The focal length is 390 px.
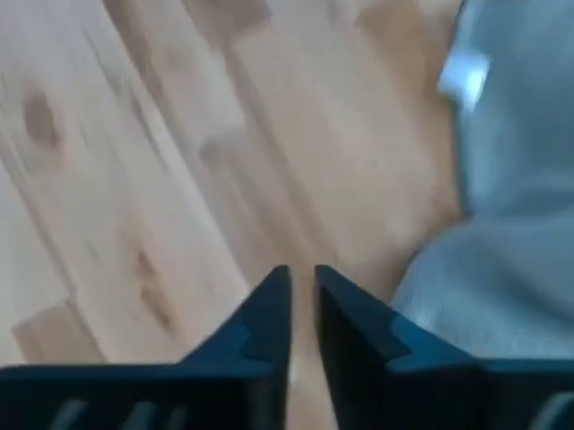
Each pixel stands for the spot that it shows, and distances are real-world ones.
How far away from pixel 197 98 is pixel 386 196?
0.125 m

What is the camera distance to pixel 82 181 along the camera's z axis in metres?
0.222

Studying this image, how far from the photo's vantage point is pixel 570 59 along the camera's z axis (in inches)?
9.17

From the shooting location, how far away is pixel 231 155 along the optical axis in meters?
0.228

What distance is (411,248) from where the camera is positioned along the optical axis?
9.07 inches

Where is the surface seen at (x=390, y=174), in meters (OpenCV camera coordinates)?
(0.060, -0.024, 0.233)

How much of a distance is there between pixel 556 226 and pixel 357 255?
0.337 ft

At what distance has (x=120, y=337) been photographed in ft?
0.711

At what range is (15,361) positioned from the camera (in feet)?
0.695

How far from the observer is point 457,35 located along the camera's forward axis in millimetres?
242

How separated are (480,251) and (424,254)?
30 mm

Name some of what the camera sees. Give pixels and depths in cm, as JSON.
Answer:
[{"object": "grey towel", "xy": [527, 214], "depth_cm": 22.2}]

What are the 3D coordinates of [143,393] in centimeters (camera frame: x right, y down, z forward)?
(-1.3, 1.6, 3.5)

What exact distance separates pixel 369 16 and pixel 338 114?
0.064 metres

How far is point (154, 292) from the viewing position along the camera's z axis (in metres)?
0.220
